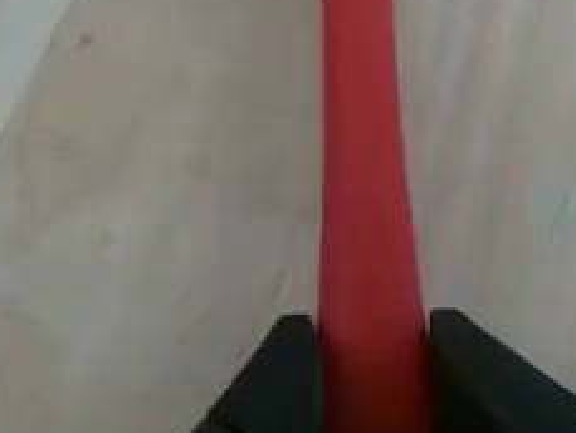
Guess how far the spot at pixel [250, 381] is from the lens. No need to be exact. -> Depth: 8 cm.
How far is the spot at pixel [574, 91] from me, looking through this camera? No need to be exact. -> 12 cm.
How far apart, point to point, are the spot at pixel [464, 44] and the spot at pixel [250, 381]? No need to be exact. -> Estimated: 7 cm.
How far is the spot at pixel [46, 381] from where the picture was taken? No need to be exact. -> Roughly 11 cm.
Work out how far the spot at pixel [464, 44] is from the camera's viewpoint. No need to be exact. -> 13 cm from the camera.
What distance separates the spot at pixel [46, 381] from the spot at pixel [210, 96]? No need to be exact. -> About 5 cm, straight-line.
